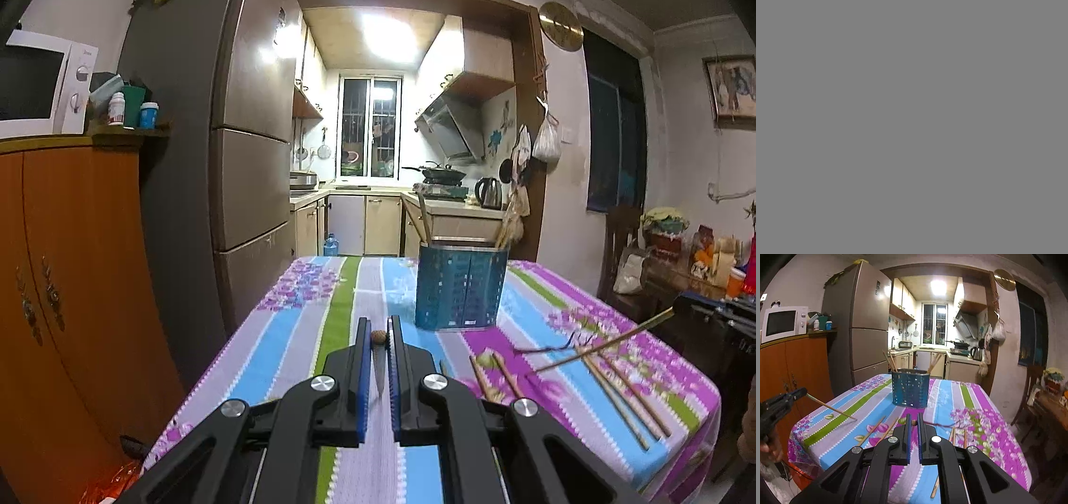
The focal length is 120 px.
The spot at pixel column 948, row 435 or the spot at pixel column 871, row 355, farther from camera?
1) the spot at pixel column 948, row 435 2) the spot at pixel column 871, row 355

2) the spot at pixel column 871, row 355

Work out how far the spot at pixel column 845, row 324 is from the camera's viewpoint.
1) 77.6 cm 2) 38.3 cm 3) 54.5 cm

1) 77.6 cm

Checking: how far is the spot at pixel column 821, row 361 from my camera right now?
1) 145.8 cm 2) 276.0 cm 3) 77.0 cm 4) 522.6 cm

3) 77.0 cm

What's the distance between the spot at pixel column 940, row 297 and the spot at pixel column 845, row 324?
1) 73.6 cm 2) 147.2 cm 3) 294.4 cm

3) 294.4 cm

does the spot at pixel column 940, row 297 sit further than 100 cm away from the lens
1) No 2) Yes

2) Yes

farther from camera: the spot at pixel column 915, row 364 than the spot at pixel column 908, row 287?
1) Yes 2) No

1) Yes

